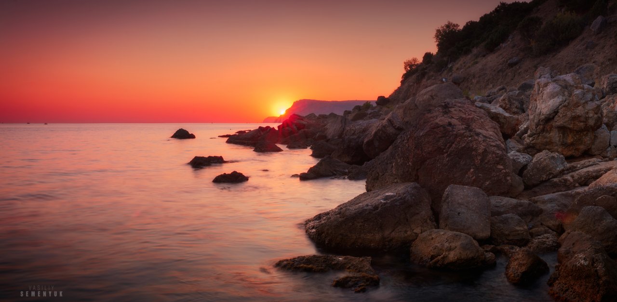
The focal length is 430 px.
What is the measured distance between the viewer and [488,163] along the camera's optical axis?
1076 cm

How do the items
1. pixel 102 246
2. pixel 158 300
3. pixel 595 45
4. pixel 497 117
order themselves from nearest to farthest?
pixel 158 300 → pixel 102 246 → pixel 497 117 → pixel 595 45

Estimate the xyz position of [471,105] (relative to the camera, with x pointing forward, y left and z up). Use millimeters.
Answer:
(12953, -4872, 1371)

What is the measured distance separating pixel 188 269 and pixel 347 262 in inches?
122

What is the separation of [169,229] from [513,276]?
8.43 m

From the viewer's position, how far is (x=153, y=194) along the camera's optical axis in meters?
17.7

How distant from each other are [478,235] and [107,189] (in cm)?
1600

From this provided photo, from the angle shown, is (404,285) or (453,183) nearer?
(404,285)

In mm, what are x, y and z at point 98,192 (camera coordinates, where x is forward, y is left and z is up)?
(17906, 8691, -1736)

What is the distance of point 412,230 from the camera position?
9.11 metres

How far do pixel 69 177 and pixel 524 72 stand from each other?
42008 mm

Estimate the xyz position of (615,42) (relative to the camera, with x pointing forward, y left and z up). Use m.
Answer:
(34.69, -24.65, 8.70)

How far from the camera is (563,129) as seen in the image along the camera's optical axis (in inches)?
535

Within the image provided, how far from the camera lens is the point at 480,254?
790cm

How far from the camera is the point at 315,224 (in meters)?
10.8

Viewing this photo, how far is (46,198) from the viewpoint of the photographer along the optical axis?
651 inches

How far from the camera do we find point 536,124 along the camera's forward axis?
47.2 feet

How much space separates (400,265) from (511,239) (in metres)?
2.48

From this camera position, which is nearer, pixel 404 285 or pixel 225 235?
pixel 404 285

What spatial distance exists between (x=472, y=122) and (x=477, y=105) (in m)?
5.41

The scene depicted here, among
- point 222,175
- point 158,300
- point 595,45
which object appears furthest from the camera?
point 595,45

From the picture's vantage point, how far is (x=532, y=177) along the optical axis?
11.6 meters
